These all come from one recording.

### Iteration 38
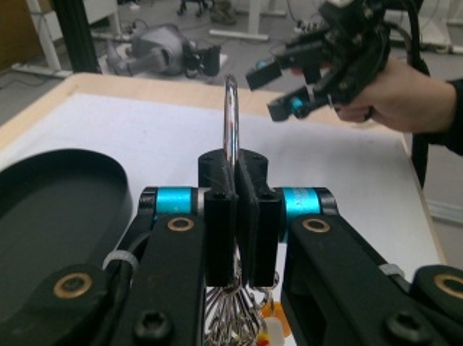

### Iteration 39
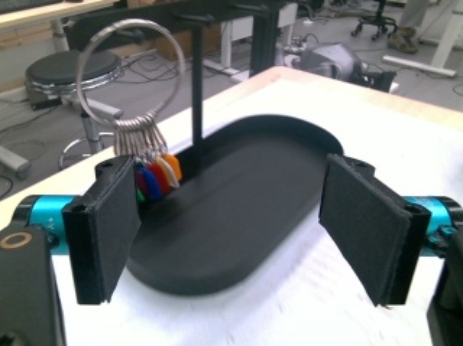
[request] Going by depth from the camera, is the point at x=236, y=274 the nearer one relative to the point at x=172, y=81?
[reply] Yep.
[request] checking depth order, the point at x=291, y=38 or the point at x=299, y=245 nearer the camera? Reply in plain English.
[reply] Between the point at x=299, y=245 and the point at x=291, y=38, the nearer to the camera turns out to be the point at x=299, y=245.
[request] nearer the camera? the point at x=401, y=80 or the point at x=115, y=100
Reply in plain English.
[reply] Of the point at x=401, y=80 and the point at x=115, y=100, the camera is closer to the point at x=115, y=100.
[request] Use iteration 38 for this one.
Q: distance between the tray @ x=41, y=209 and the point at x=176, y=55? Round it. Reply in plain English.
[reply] The direct distance between the tray @ x=41, y=209 and the point at x=176, y=55 works out to 1.6 m.
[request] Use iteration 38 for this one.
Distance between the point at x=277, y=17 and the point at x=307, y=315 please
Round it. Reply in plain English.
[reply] Straight-line distance, the point at x=277, y=17 to the point at x=307, y=315: 3.2 m.
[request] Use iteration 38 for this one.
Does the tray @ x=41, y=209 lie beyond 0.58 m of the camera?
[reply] Nope.
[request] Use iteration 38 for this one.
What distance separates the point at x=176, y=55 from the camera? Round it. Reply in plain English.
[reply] The camera sees the point at x=176, y=55 at a depth of 1.8 m.
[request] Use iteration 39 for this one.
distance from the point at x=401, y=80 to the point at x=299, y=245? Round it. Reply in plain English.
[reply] From the point at x=401, y=80 to the point at x=299, y=245 it is 2.3 m.
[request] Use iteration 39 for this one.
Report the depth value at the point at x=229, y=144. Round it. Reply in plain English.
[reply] The point at x=229, y=144 lies at roughly 0.4 m from the camera.
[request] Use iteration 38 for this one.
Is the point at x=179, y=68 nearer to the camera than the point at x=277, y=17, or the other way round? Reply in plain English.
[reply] From the camera's viewpoint, the closer of the point at x=277, y=17 and the point at x=179, y=68 is the point at x=179, y=68.
